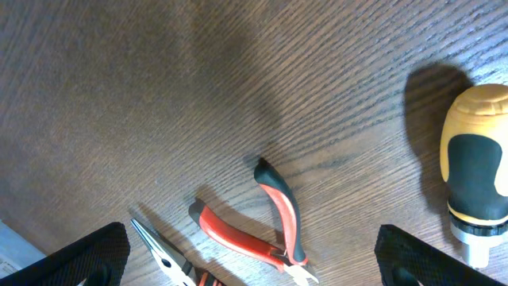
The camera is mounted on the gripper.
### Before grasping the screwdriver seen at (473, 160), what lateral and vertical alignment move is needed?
Right: 9.5 cm, then up: 1.8 cm

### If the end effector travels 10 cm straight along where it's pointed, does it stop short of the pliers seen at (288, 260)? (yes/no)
No

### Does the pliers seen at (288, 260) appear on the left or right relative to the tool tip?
Right

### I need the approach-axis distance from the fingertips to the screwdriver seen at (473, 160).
2.5 cm

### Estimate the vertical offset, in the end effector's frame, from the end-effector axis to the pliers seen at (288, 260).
Down: 8.2 cm

